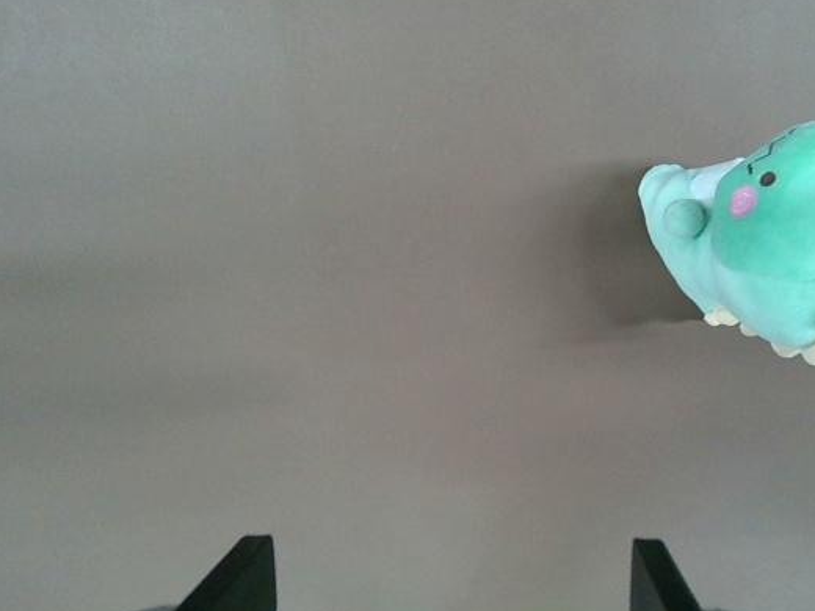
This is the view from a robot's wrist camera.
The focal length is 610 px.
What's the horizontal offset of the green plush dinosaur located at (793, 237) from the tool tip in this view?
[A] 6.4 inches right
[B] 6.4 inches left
[A] 6.4 inches right
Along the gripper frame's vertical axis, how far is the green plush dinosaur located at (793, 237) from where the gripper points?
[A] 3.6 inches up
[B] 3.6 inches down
[A] 3.6 inches up
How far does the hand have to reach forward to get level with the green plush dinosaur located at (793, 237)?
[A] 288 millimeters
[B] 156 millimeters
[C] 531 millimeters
[B] 156 millimeters
